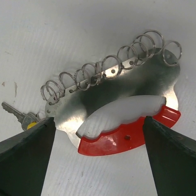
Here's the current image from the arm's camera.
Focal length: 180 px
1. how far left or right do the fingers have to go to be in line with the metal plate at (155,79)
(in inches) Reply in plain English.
The lateral offset of the metal plate at (155,79) from the gripper fingertips is 2.2 inches right.
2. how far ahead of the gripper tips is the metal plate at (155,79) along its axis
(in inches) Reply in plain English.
The axial distance from the jaws to the metal plate at (155,79) is 1.8 inches.
